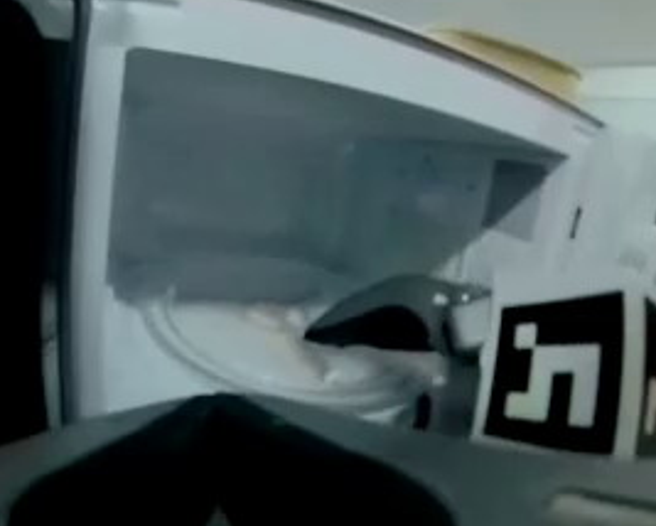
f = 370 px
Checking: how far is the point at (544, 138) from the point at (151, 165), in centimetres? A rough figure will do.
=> Somewhere around 35 centimetres.
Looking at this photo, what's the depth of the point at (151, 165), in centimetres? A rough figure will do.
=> About 35 centimetres from the camera.
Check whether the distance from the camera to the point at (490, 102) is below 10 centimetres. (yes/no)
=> No
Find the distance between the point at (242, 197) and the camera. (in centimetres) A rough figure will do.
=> It's roughly 42 centimetres from the lens.
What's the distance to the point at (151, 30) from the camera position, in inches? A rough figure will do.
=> Close to 4 inches.
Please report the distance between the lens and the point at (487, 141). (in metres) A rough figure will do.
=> About 0.27 metres.
